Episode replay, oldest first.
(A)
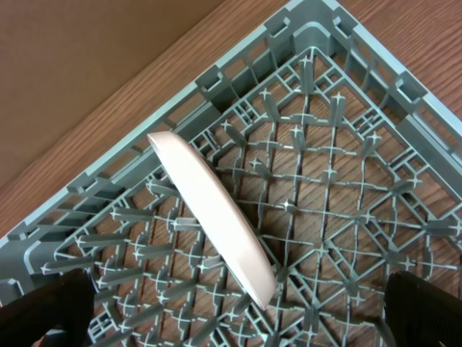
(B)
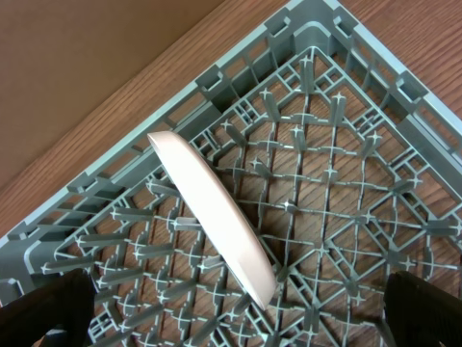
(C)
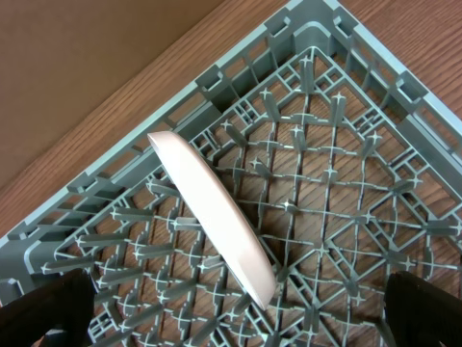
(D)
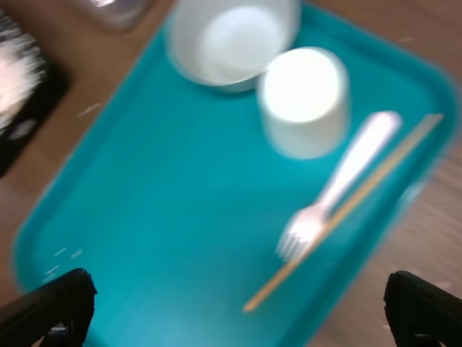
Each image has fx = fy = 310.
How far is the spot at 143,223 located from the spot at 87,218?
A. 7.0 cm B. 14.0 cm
A.
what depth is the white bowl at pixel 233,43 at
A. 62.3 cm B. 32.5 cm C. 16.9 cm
B.
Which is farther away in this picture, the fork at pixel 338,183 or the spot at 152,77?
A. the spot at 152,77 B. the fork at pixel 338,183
A.
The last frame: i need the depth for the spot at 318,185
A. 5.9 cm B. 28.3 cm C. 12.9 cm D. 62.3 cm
B.
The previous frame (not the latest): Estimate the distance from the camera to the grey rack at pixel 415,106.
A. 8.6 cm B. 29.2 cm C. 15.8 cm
B.
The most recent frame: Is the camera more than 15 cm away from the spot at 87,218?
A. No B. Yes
B.
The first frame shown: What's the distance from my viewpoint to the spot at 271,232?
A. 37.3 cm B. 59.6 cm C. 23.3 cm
A.
